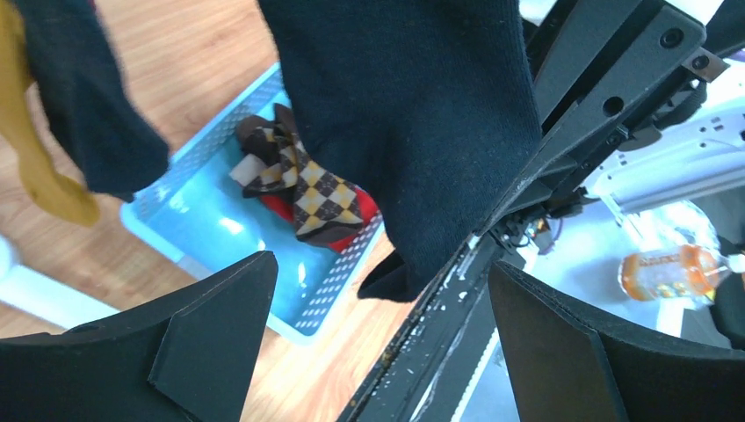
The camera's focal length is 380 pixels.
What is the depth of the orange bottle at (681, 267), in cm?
72.9
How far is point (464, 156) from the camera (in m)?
0.145
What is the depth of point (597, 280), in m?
0.779
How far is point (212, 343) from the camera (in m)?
0.096
